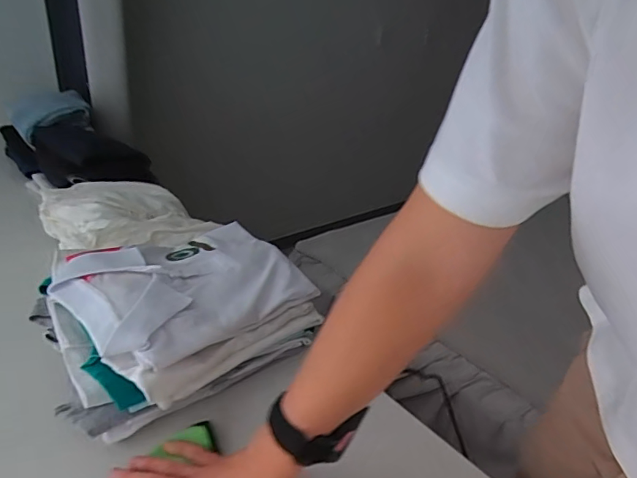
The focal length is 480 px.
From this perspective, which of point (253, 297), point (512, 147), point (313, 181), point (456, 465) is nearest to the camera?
point (512, 147)

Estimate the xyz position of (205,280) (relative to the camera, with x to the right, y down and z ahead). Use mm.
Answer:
(-150, 56, 643)

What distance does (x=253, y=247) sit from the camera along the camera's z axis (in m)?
0.731

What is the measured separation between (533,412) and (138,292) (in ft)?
2.491

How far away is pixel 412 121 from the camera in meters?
0.897

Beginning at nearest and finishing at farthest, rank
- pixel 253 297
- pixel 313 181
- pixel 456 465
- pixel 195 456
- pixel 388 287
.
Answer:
1. pixel 388 287
2. pixel 195 456
3. pixel 456 465
4. pixel 253 297
5. pixel 313 181

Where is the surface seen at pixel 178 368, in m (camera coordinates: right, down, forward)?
(-0.153, 0.142, 0.529)

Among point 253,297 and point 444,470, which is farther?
point 253,297

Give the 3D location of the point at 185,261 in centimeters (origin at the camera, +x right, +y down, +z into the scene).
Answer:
(-18.8, 3.2, 68.2)

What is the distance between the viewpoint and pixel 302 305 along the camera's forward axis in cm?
67.8

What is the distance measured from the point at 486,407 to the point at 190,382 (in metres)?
0.652

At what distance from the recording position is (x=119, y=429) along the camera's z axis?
0.518 m

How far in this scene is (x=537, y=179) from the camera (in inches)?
11.45

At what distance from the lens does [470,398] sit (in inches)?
38.26

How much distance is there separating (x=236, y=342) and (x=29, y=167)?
2.647ft

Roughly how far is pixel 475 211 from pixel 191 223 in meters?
0.634

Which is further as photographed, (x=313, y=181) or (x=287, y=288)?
(x=313, y=181)

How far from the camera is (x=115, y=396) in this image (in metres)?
0.511

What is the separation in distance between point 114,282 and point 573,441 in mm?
565

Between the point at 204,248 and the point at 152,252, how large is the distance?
0.239ft

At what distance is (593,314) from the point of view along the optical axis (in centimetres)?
54.0

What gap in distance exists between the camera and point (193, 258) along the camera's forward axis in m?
0.689

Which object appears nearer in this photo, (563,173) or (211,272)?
(563,173)
